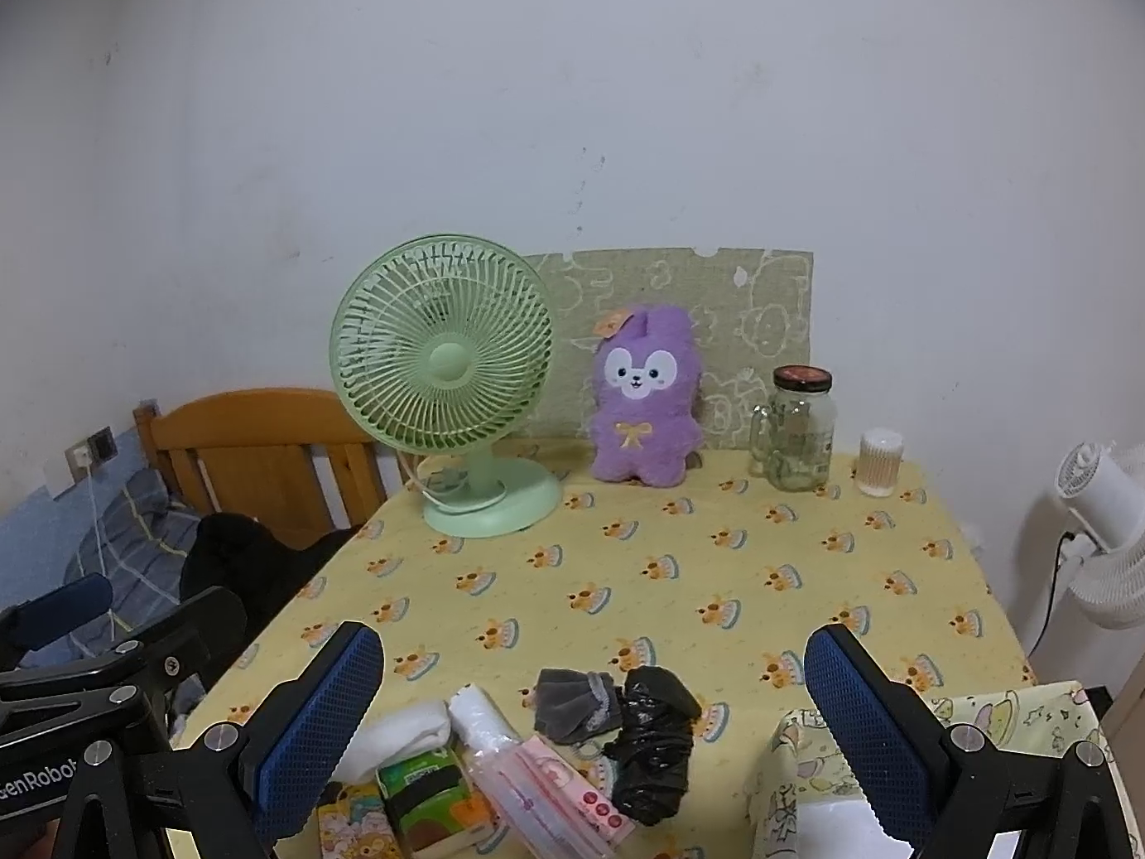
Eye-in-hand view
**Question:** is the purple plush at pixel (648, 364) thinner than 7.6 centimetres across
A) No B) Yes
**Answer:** A

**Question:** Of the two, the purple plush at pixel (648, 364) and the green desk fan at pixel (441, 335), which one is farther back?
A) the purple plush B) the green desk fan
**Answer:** A

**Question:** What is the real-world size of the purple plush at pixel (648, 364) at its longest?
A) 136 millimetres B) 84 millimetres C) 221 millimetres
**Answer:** C

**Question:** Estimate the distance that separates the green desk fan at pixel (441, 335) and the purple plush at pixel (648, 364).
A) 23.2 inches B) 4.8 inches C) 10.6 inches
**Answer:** C

